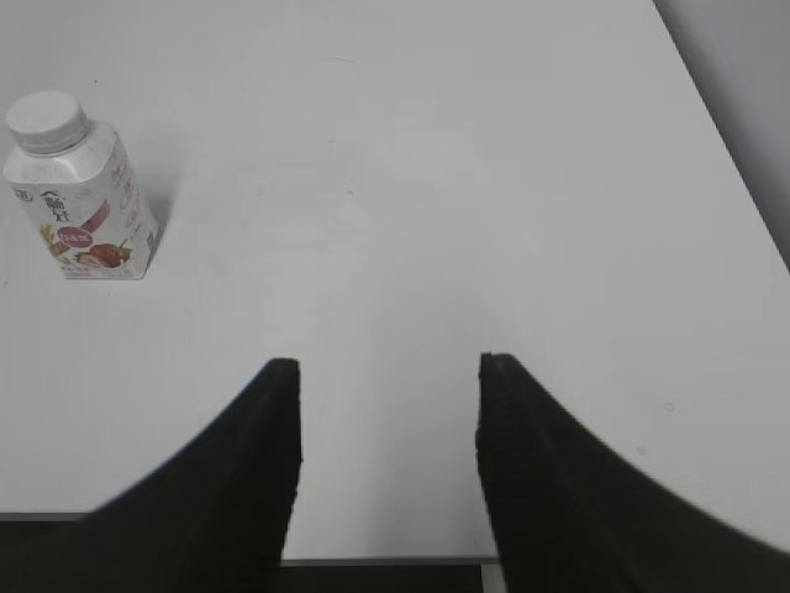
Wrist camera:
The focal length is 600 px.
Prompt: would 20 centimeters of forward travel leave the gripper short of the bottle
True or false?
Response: true

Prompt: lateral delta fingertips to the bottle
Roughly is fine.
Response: left 18 centimeters

